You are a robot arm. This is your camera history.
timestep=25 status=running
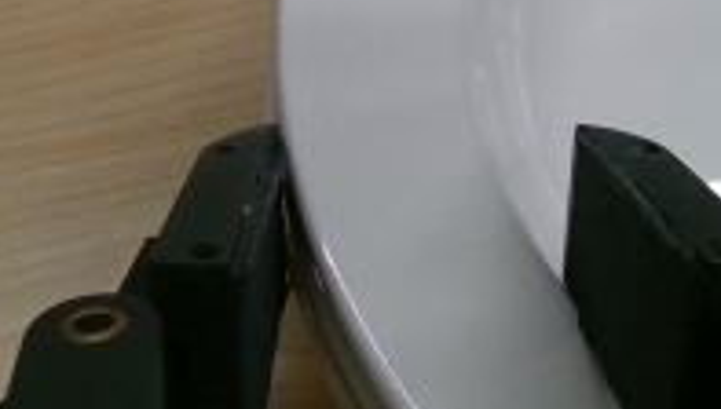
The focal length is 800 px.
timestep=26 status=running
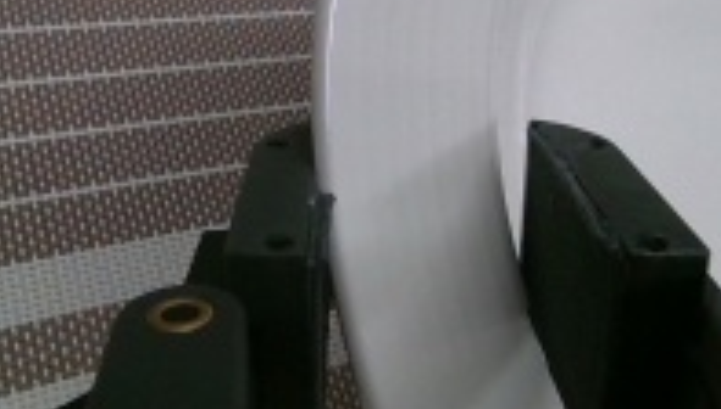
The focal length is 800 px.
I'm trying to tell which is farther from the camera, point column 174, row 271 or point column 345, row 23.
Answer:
point column 174, row 271
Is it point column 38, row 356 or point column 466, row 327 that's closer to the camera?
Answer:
point column 466, row 327
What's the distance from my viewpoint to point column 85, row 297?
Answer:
0.149 m
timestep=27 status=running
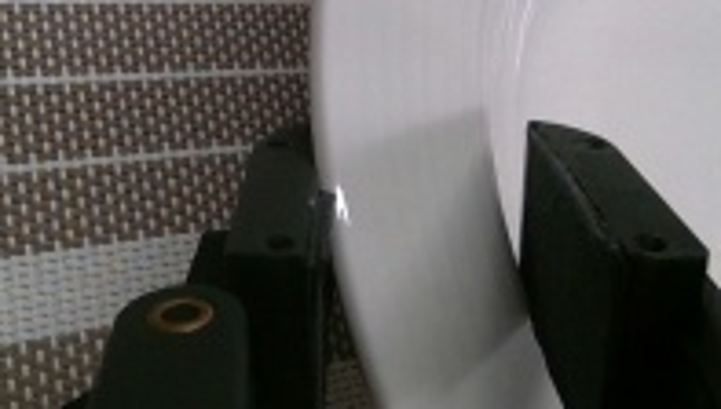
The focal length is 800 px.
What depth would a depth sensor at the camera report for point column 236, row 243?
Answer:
0.075 m
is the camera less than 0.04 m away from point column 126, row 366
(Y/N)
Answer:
N
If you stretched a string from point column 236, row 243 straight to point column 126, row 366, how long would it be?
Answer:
0.016 m
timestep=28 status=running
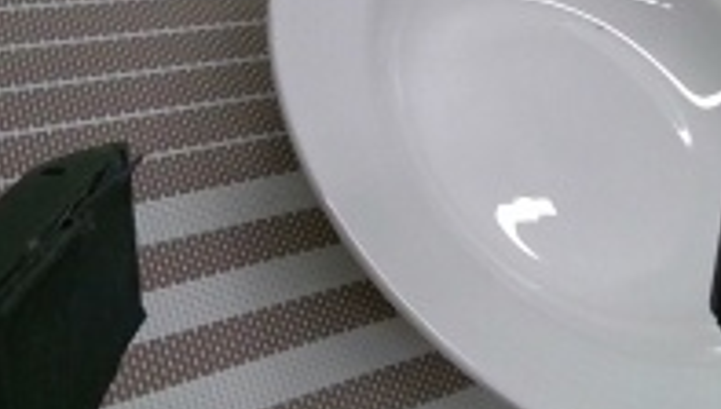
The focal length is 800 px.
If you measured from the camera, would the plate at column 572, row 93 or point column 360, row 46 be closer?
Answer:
point column 360, row 46
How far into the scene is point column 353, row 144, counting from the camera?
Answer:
0.186 m
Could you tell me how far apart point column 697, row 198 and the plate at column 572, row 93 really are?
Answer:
0.053 m
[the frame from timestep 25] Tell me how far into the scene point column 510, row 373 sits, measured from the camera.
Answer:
0.082 m
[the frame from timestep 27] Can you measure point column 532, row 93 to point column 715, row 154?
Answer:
0.053 m
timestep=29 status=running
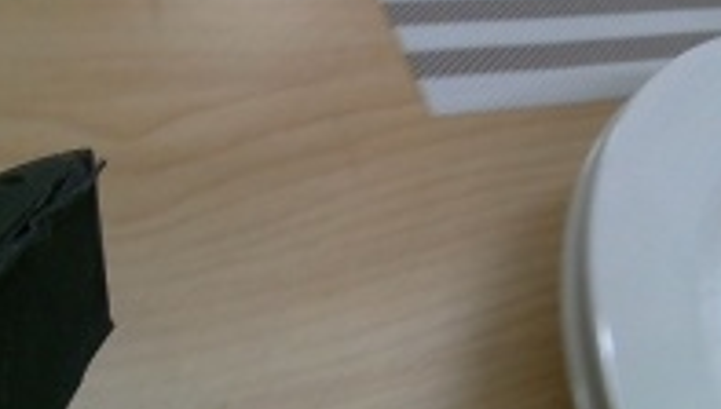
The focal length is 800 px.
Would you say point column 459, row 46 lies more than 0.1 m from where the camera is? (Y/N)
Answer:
Y
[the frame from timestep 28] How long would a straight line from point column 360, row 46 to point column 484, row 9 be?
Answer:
0.068 m
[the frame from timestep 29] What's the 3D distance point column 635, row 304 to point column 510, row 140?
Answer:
0.093 m
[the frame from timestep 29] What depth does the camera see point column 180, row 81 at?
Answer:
0.216 m
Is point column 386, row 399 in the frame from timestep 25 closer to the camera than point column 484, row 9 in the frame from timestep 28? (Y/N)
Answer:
Y
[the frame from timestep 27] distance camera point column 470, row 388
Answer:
0.086 m
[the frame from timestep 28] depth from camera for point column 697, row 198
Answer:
0.261 m
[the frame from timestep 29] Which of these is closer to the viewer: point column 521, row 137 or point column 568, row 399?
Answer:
point column 568, row 399
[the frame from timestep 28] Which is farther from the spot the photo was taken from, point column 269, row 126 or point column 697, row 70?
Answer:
point column 697, row 70
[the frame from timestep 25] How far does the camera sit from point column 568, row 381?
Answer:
0.083 m
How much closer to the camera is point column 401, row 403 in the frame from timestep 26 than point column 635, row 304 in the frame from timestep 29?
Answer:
0.058 m
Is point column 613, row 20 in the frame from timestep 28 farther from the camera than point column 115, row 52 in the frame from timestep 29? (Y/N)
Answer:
Y
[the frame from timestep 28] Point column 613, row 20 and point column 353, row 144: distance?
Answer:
0.136 m
